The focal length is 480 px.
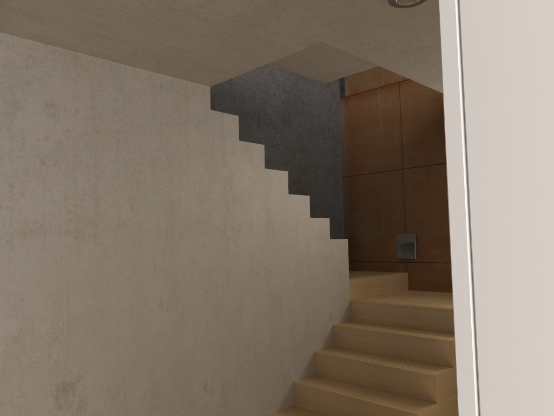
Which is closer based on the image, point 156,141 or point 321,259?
point 156,141

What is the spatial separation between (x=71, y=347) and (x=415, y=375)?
7.11 ft

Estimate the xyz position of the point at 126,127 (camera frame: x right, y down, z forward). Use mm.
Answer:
(-888, -475, 2839)

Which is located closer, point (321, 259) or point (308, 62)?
point (308, 62)

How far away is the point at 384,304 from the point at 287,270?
0.91 metres

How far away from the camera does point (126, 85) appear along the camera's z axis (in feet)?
9.37

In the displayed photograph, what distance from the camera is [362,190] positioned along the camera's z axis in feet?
17.7

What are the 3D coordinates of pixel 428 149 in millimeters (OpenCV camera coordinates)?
(1524, -592, 4836)

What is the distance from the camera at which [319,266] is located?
13.1 ft

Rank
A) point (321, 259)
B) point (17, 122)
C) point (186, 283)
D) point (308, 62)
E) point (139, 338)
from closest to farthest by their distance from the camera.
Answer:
point (17, 122), point (139, 338), point (186, 283), point (308, 62), point (321, 259)

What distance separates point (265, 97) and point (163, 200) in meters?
2.18

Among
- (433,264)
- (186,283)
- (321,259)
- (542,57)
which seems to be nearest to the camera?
(542,57)

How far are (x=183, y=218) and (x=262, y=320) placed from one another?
0.99m

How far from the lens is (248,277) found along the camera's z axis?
3.43m

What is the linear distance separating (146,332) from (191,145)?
1206mm

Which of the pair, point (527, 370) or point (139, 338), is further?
point (139, 338)

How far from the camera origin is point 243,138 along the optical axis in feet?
14.9

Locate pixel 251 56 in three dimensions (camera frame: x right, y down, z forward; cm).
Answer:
(-15, -87, 277)

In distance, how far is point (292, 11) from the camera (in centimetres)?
224

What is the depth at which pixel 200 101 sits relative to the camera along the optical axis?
3.23m

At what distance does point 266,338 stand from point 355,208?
7.76 feet

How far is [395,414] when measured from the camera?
304cm

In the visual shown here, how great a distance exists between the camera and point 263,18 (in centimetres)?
231
